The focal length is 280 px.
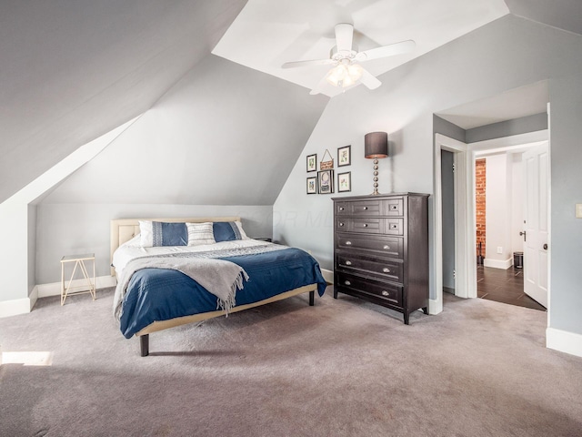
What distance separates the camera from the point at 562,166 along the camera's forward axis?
88.6 inches

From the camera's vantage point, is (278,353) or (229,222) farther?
(229,222)

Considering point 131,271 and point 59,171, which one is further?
point 59,171

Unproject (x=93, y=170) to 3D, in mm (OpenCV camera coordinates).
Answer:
(-2619, -632, 3672)

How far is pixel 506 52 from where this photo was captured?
2.52m

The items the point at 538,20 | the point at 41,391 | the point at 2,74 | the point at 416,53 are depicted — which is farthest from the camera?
the point at 416,53

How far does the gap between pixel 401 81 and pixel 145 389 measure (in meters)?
3.88

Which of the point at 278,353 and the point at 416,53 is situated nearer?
the point at 278,353

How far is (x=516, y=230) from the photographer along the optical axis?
5.50 metres

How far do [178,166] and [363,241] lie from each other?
2.86 metres

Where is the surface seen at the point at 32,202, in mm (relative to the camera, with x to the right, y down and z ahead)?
(-3132, -193, 3357)

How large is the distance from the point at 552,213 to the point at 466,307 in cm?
148

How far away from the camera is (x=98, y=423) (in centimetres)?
152

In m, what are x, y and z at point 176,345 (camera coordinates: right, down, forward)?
(-0.99, 1.10, 2.41)

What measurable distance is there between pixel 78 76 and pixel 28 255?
3018 mm

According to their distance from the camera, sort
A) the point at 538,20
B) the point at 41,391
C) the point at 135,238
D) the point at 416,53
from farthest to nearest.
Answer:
the point at 135,238
the point at 416,53
the point at 538,20
the point at 41,391

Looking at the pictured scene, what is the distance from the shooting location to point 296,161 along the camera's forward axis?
497 cm

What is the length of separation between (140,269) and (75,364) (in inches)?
31.7

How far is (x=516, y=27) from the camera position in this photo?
2461 millimetres

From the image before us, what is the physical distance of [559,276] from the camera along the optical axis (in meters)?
2.29

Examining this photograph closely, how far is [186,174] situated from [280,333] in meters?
2.88

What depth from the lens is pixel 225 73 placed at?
316 centimetres

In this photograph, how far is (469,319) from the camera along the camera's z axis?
2.96 m
